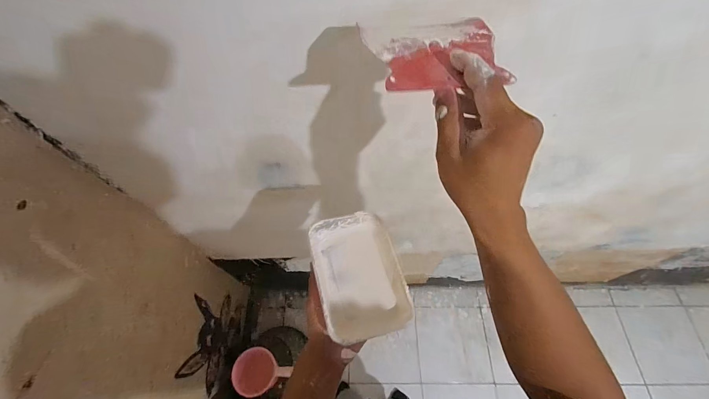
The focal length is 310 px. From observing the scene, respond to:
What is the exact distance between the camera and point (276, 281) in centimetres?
137.4

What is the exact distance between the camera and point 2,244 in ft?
1.417

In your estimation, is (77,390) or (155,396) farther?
(155,396)

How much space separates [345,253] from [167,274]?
0.569 meters

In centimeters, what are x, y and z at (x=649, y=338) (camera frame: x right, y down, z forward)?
(121.0, 57.1, 125.8)

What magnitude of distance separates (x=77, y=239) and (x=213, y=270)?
472mm

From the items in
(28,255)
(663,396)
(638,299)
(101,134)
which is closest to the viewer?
(28,255)

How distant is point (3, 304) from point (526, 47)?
761mm

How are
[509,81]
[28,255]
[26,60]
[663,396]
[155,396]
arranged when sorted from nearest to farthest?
[509,81] < [26,60] < [28,255] < [155,396] < [663,396]

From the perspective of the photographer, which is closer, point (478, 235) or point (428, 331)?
point (478, 235)

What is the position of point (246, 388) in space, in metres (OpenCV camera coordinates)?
(-0.345, 0.602, 0.978)

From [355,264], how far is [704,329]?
1.684 metres

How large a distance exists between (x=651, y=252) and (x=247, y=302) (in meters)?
1.449

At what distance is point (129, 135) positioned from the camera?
0.617m

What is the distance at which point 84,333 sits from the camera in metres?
0.543

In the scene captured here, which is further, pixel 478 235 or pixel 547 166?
pixel 547 166

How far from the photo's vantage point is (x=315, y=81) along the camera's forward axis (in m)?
0.411

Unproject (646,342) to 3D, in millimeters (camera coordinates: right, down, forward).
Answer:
(1193, 585, 1250)

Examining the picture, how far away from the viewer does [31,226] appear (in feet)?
1.590

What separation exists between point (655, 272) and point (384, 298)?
4.533 feet

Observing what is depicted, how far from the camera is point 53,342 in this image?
495 mm

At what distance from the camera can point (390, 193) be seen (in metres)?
0.669

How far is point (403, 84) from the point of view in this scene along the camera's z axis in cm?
24.7
